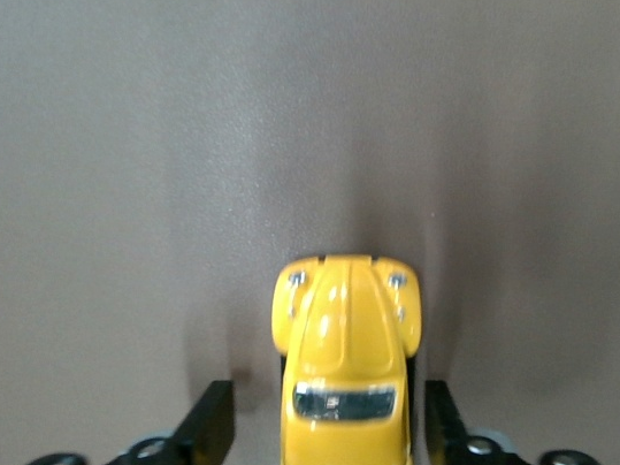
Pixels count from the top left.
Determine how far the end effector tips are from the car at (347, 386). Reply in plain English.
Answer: The gap from the gripper tips to the car at (347, 386) is around 4.6 cm.
